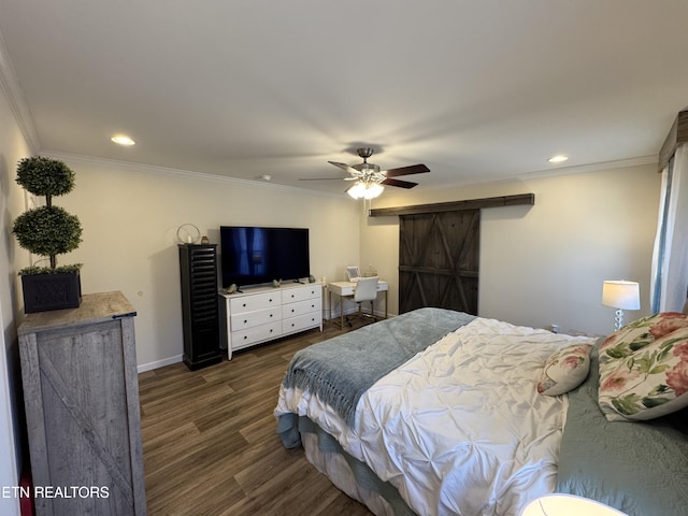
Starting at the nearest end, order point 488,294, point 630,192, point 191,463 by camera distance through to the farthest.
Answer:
point 191,463 < point 630,192 < point 488,294

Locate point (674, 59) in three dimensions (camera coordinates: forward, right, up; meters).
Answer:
(1.34, 1.60, 0.96)

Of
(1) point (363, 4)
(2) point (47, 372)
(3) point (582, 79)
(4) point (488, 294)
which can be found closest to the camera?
(1) point (363, 4)

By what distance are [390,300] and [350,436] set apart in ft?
12.9

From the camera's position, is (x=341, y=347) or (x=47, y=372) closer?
(x=47, y=372)

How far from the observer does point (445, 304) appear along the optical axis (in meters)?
4.57

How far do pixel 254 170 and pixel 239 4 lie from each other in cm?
251

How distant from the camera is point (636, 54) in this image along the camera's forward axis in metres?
1.31

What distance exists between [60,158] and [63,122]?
3.43 feet

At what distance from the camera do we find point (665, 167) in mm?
2557

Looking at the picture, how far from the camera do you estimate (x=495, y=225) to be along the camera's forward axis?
4.05 m

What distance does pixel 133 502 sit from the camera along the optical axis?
4.88ft

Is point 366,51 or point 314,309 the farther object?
point 314,309

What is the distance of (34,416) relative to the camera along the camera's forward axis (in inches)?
48.6

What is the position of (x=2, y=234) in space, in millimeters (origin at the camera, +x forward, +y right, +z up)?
(1361, -1669, 113)

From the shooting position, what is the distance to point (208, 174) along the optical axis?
367 centimetres

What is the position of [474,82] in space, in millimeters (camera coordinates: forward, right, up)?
(1538, 722, 971)

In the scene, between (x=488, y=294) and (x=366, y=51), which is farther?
(x=488, y=294)

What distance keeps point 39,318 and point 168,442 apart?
4.79ft

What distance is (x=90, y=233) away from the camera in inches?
116

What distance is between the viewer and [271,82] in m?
1.54

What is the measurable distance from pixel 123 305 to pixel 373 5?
188 centimetres

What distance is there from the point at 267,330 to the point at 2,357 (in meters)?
2.99
